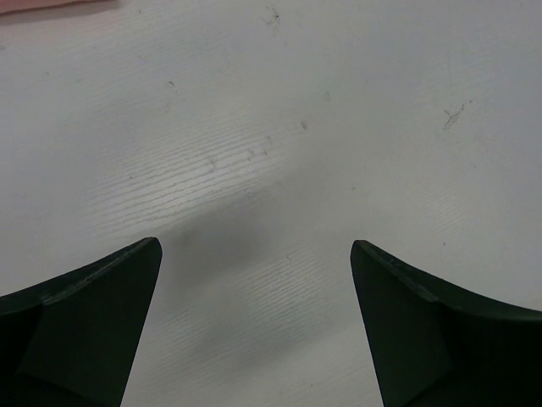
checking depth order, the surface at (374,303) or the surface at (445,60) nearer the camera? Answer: The surface at (374,303).
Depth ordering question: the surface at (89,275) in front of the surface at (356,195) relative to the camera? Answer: Yes.
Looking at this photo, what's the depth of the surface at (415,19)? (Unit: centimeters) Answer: 27.0 centimetres.
